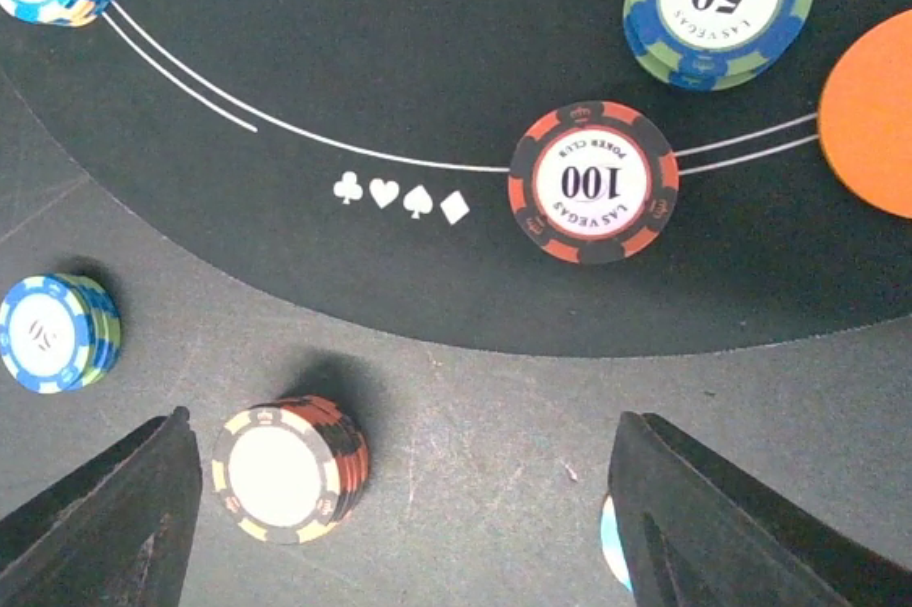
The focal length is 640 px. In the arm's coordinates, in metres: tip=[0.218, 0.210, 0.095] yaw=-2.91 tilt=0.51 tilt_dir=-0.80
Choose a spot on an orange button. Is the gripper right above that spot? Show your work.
Orange button: pixel (872, 135)
Spot straight below the gripper: (490, 339)
Offset right in the image ≈ 0.090 m
Offset up in the image ≈ 0.053 m
Image right, in the arm's axes = (cos(yaw), sin(yaw)) = (cos(-2.91), sin(-2.91)) = (-0.973, -0.230)
Image up, in the arm's axes = (-sin(yaw), cos(yaw)) = (0.230, -0.973)
Move = offset right · image right + offset up · image up = 0.090 · (-0.973, -0.230) + 0.053 · (0.230, -0.973) = (-0.075, -0.072) m
Goal = tip + move = (0.218, 0.210) + (-0.075, -0.072) = (0.143, 0.138) m
Length of the move = √((-0.075)² + (-0.072)²) = 0.104 m
Lined up (within 0.02 m)? 0.104 ≥ 0.02, so no
